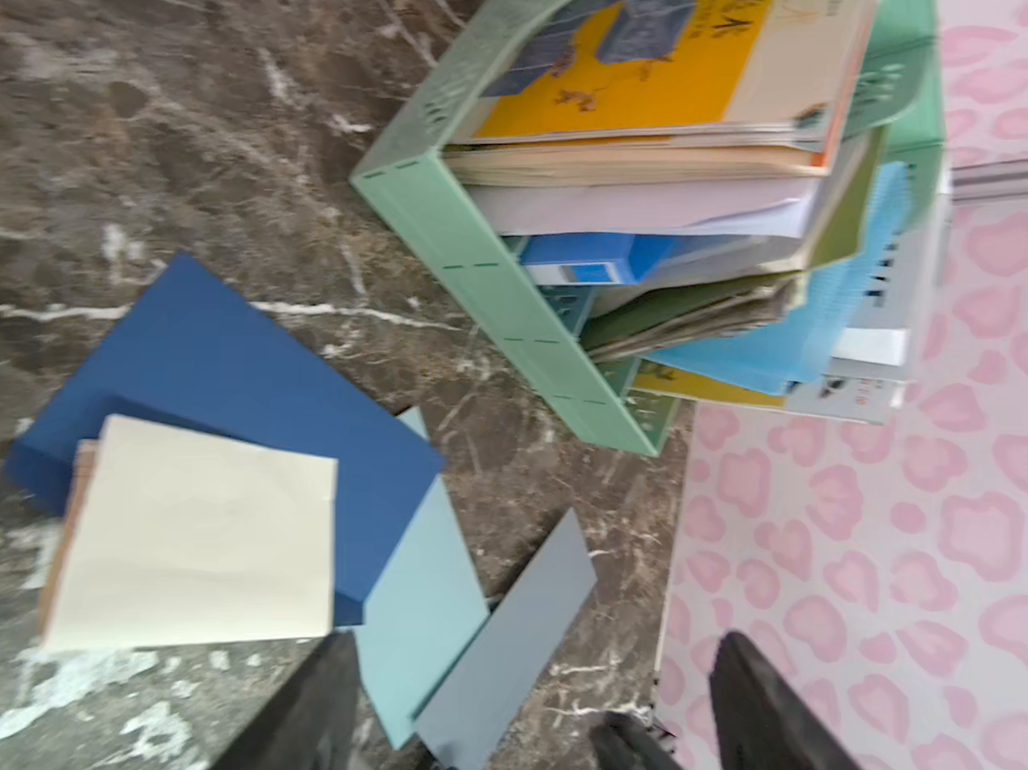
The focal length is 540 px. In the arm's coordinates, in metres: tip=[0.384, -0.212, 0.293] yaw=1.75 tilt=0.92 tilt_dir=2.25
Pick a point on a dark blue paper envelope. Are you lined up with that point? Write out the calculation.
Dark blue paper envelope: at (196, 363)
Going straight down, the gripper lands at: (136, 436)
Offset right in the picture ≈ 0.031 m
Offset up in the picture ≈ 0.031 m
Picture right, in the arm's axes = (cos(yaw), sin(yaw)) = (cos(1.75), sin(1.75)) = (-0.178, 0.984)
Picture up, in the arm's axes = (-sin(yaw), cos(yaw)) = (-0.984, -0.178)
Move = offset right × picture right + offset up × picture up = 0.031 × (-0.178, 0.984) + 0.031 × (-0.984, -0.178) = (-0.036, 0.025) m
Target = tip + move = (0.384, -0.212) + (-0.036, 0.025) = (0.348, -0.187) m
Distance to move = √((-0.036)² + 0.025²) = 0.044 m
Lined up (within 0.02 m)? 0.044 ≥ 0.02, so no
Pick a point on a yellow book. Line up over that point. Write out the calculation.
Yellow book: at (714, 40)
Going straight down, the gripper lands at: (136, 436)
Offset right in the picture ≈ 0.242 m
Offset up in the picture ≈ 0.202 m
Picture right, in the arm's axes = (cos(yaw), sin(yaw)) = (cos(1.75), sin(1.75)) = (-0.178, 0.984)
Picture up, in the arm's axes = (-sin(yaw), cos(yaw)) = (-0.984, -0.178)
Move = offset right × picture right + offset up × picture up = 0.242 × (-0.178, 0.984) + 0.202 × (-0.984, -0.178) = (-0.242, 0.202) m
Target = tip + move = (0.384, -0.212) + (-0.242, 0.202) = (0.142, -0.010) m
Distance to move = √((-0.242)² + 0.202²) = 0.315 m
Lined up to begin with (within 0.02 m)? 0.315 ≥ 0.02, so no
